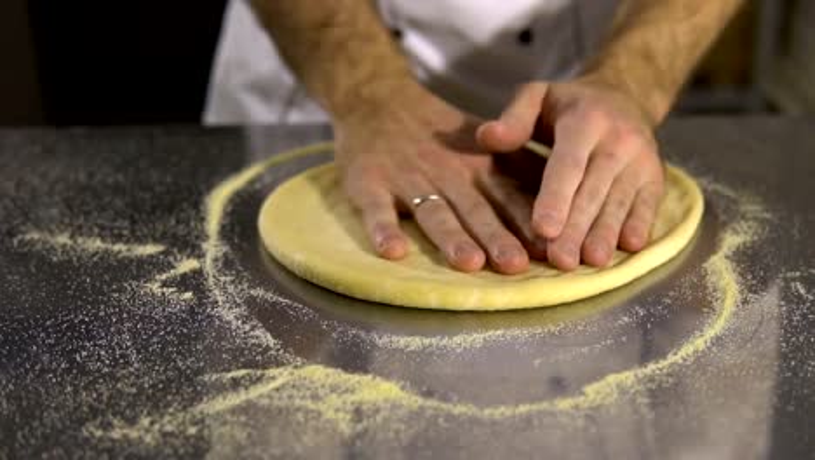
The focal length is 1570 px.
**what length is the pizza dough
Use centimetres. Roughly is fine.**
29 cm

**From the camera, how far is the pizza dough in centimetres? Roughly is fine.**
104 cm

